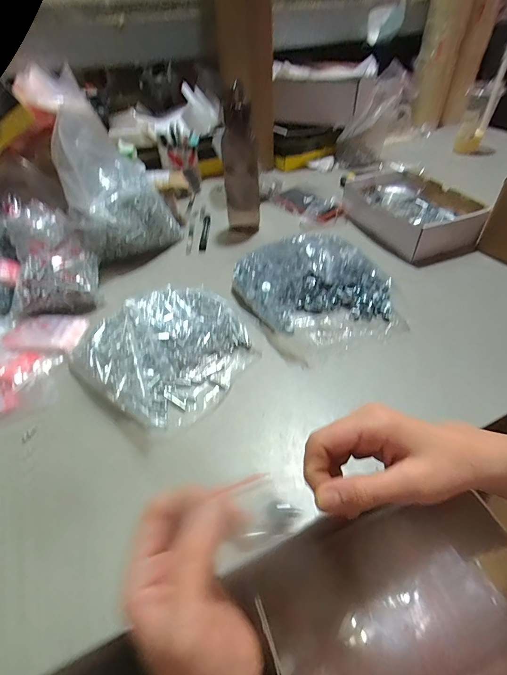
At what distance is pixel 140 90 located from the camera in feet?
3.189

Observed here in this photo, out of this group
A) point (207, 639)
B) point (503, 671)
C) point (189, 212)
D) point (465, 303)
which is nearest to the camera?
point (207, 639)

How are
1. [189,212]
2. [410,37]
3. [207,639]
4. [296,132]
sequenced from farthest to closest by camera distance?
[410,37], [296,132], [189,212], [207,639]

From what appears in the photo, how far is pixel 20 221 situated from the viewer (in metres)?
0.585

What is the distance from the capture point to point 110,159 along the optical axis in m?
0.602

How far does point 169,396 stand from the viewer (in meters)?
0.427

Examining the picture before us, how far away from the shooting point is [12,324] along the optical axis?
51.6 centimetres

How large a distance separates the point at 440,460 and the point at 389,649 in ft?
0.958

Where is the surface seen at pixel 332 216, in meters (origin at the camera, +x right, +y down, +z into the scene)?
(0.165, -0.251, 0.724)

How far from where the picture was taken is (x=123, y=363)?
42.9 centimetres

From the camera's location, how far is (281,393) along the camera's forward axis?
0.437m

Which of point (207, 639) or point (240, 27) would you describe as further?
point (240, 27)

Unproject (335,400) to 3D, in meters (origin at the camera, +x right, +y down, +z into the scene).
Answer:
(0.101, 0.077, 0.427)

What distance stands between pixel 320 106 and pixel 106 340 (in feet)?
2.702

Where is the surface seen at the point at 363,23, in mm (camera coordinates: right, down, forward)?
(314, -901, 1001)

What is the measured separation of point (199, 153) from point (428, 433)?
855 mm

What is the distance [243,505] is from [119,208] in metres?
0.542

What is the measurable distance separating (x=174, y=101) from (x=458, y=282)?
0.945 meters

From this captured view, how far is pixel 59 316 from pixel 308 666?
1.785ft

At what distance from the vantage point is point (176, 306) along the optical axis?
48.9cm

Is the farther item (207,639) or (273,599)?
(273,599)

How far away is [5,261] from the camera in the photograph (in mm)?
570

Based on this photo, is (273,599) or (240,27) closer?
(273,599)
